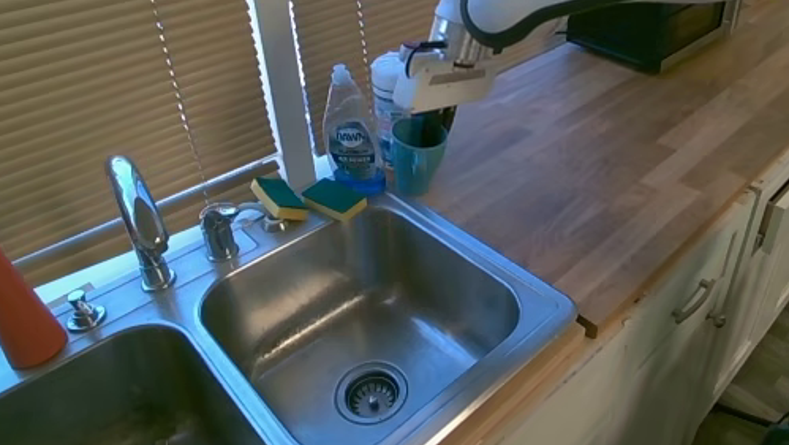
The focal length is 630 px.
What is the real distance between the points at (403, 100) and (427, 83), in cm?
4.0
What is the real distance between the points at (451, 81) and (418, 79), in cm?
7.7
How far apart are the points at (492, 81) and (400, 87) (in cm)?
19.0
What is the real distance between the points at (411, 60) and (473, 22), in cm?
11.9
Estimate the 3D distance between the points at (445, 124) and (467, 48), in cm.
13.5
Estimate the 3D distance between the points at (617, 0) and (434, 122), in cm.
34.0
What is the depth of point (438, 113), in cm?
92.4
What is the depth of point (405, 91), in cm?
85.0
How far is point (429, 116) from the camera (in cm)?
93.3
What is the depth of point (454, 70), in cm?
90.2
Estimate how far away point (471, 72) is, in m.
0.941
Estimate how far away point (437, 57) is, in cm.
86.2
